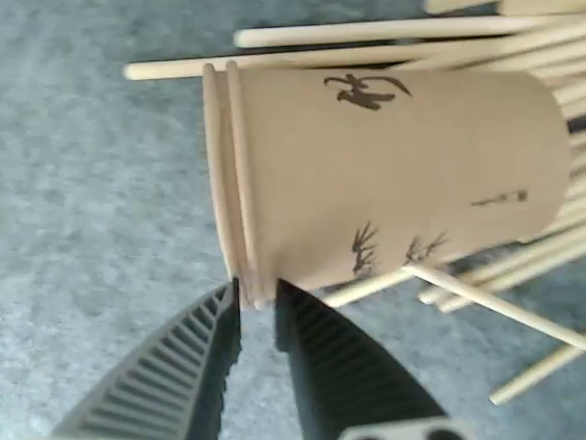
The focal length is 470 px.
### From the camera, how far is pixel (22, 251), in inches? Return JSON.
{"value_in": 7.3}

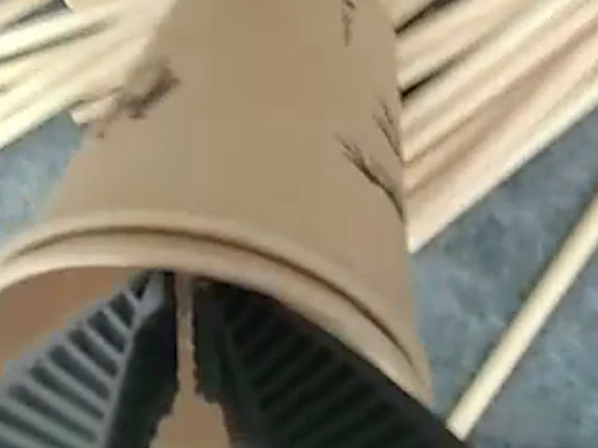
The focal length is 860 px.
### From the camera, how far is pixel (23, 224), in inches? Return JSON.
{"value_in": 9.0}

